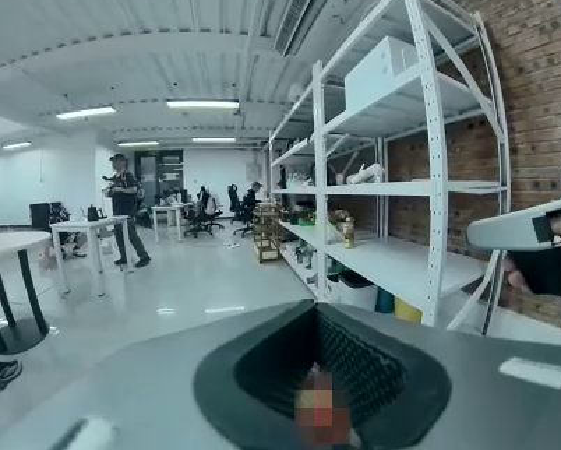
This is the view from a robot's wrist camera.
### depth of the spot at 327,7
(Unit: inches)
It's 46 inches away.

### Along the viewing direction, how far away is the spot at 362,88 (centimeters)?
It's 90 centimeters away.

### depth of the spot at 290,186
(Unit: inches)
Somewhere near 99 inches.

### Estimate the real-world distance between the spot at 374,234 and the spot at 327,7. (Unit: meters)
About 2.02 meters apart.

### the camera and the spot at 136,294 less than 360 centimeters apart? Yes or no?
Yes

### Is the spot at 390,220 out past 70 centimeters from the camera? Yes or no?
Yes

